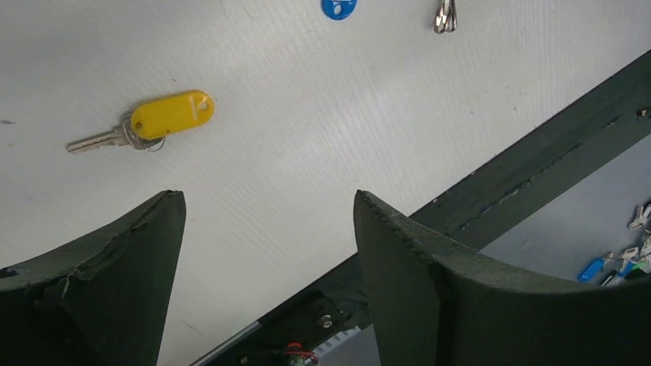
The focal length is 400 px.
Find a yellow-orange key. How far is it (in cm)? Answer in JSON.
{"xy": [174, 113], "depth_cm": 23.2}
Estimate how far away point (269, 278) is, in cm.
34.9
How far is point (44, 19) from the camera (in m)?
0.190
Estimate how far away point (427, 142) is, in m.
0.323
